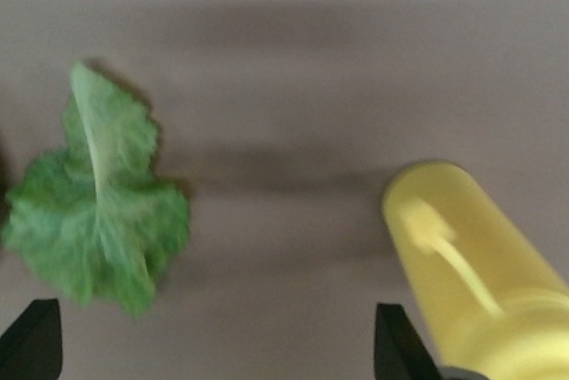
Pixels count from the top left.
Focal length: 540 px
How far away from the fingertips is the lettuce at (97, 203)?
19.5 cm

how far is the bottle at (504, 300) away from the gripper tips
11.9 cm

